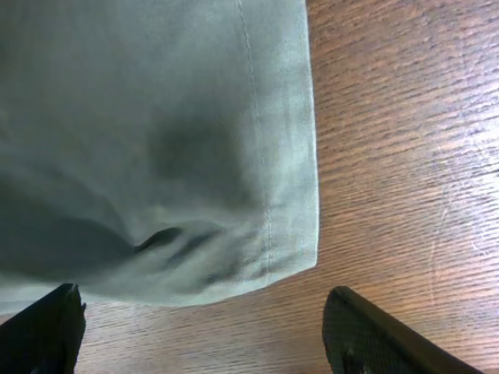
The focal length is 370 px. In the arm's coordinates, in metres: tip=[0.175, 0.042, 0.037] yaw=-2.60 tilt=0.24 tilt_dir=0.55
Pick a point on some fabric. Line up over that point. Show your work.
Fabric: pixel (79, 118)
Spot straight below the gripper: (233, 212)
Gap right in the image ≈ -0.059 m
Gap up in the image ≈ 0.031 m
Image right, in the arm's axes = (cos(yaw), sin(yaw)) = (cos(-2.60), sin(-2.60)) = (-0.857, -0.516)
Image up, in the arm's axes = (-sin(yaw), cos(yaw)) = (0.516, -0.857)
Move = gap right × image right + gap up × image up = -0.059 × (-0.857, -0.516) + 0.031 × (0.516, -0.857) = (0.067, 0.004) m
Target = tip + move = (0.175, 0.042) + (0.067, 0.004) = (0.242, 0.046) m
Length of the move = √(0.067² + 0.004²) = 0.067 m
Lined up before the move (within 0.02 m)? 0.067 ≥ 0.02, so no
